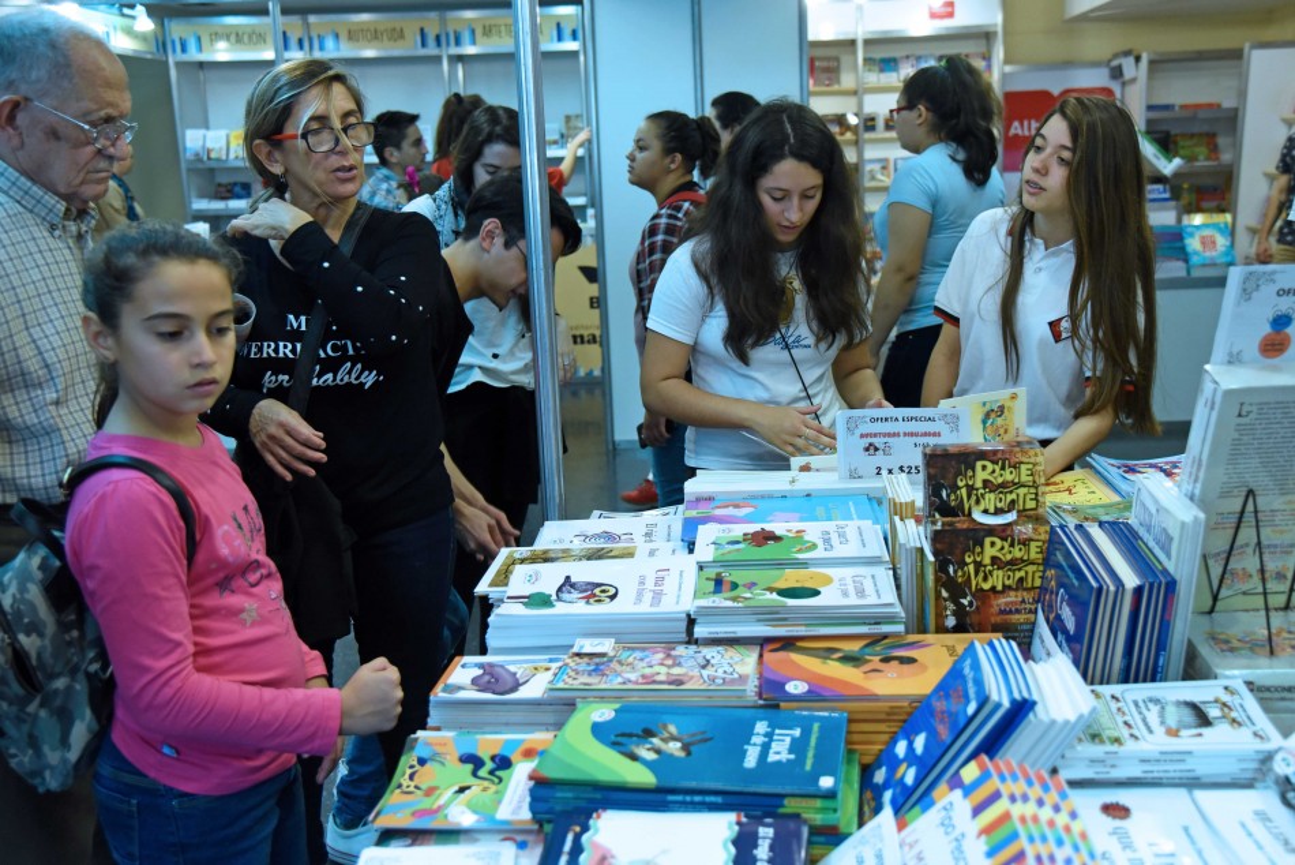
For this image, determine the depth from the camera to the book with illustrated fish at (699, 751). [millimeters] Approximately 1606 millimeters.
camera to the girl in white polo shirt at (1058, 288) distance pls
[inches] Approximately 98.5 inches.
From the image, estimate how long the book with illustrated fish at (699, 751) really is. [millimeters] Approximately 284 millimeters.
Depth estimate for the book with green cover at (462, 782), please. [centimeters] Approximately 164.5 centimeters.
